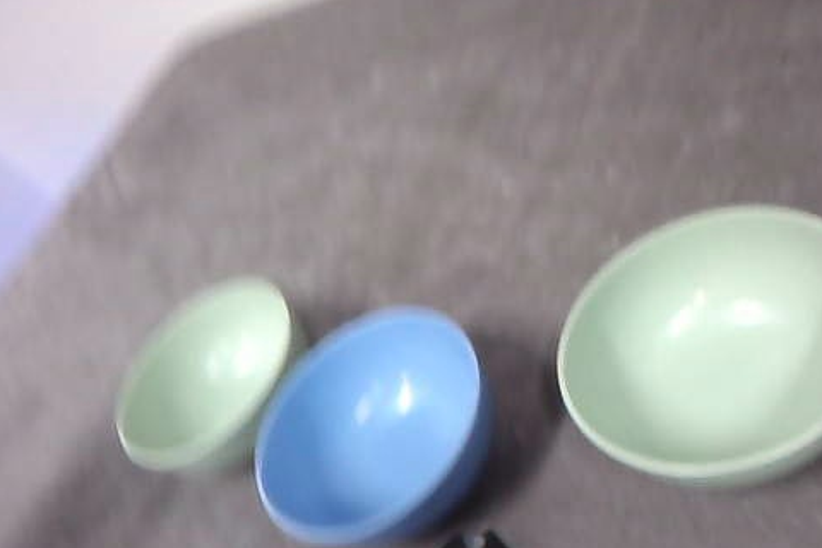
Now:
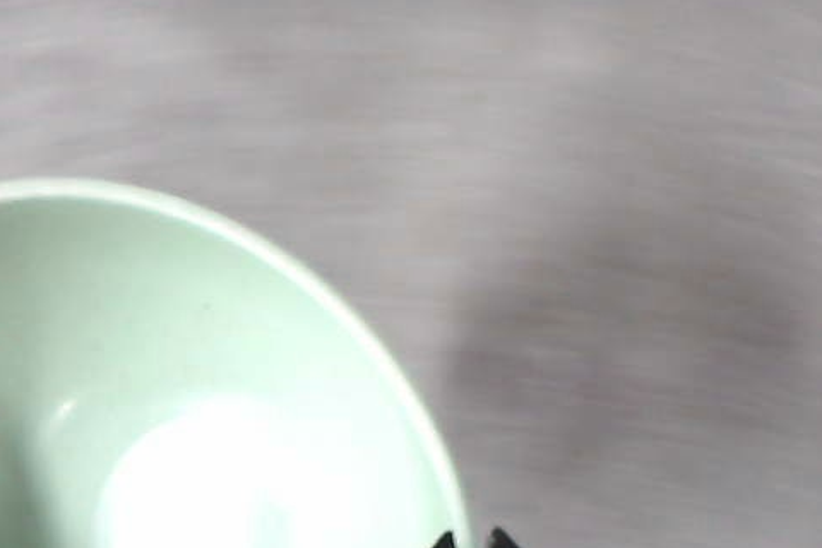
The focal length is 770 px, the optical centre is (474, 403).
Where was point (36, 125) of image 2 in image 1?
[332, 198]
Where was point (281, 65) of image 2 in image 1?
[504, 150]
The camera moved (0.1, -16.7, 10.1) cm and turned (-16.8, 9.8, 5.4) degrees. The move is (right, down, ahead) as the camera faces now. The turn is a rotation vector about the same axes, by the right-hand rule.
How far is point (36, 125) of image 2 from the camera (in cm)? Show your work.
Match in image 1: (332, 198)
Lens distortion: small
Corrected for the turn = (332, 198) rotated by (16.8, -9.8, -5.4) degrees = (124, -68)
Disparity in y = -68 - 125 = -193 px
Pixels from centre = -68 - 403 = -471 px
Depth = (focal length * move down - pixels from centre * move ahead) / disparity = (770 * (-16.7) - (-471) * 10.1) / (-193) = (-12859 - (-4757.1)) / (-193) = -8101.9 / (-193) = 42.0 cm
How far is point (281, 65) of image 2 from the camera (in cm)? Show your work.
Match in image 1: (504, 150)
Lens distortion: small
Corrected for the turn = (504, 150) rotated by (16.8, -9.8, -5.4) degrees = (325, -136)
Disparity in y = -136 - 65 = -201 px
Pixels from centre = -136 - 403 = -539 px
Depth = (focal length * move down - pixels from centre * move ahead) / disparity = (770 * (-16.7) - (-539) * 10.1) / (-201) = (-12859 - (-5443.9)) / (-201) = -7415.1 / (-201) = 36.9 cm
